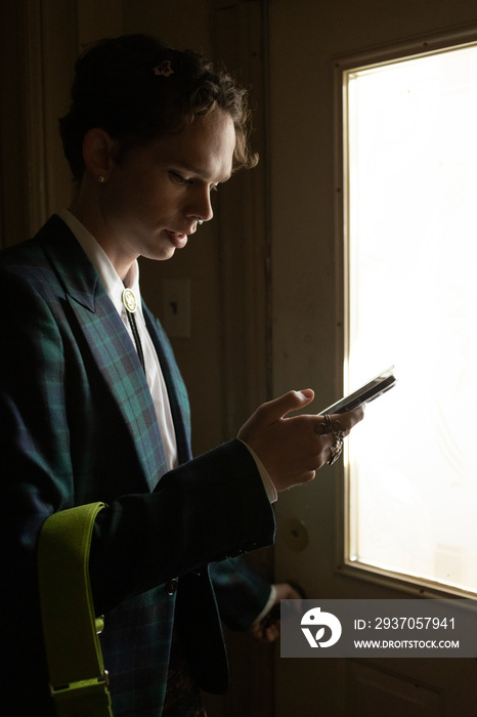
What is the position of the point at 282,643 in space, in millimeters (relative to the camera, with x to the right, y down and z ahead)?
(95, 620, 1350)

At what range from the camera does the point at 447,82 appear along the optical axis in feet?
3.46

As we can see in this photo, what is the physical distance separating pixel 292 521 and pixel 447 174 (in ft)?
2.48

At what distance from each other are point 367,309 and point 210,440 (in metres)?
0.50

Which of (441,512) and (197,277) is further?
(197,277)

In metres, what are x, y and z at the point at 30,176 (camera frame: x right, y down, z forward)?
(-0.46, -0.40, 1.36)

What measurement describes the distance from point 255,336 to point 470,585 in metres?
0.64

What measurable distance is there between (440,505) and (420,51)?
0.80 m

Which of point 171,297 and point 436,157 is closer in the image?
point 436,157

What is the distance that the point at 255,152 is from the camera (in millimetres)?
1298

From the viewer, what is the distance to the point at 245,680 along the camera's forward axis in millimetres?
1420

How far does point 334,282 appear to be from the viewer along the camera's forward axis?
122 cm

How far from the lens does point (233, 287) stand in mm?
1367

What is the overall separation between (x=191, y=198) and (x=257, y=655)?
3.40ft

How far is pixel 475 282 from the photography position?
1.05m

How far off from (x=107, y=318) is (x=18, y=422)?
0.71 feet

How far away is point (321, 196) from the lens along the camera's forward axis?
1222mm

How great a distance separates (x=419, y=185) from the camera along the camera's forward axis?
1.11 metres

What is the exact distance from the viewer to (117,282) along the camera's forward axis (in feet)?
3.02

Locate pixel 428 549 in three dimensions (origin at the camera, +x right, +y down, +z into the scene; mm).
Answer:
(356, 358, 1164)

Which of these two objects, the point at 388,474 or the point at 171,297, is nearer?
the point at 388,474
